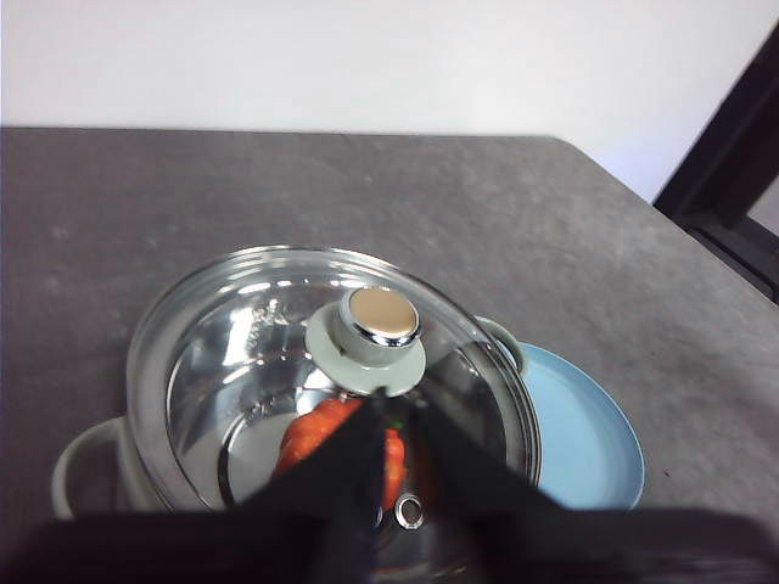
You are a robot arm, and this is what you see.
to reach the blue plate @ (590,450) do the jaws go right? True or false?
True

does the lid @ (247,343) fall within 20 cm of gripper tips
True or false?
False

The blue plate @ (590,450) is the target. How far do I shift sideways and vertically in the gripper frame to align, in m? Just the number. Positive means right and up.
(0.182, -0.252)

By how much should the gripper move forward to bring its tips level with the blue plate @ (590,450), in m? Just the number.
0.325

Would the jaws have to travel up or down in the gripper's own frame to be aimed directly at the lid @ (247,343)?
down

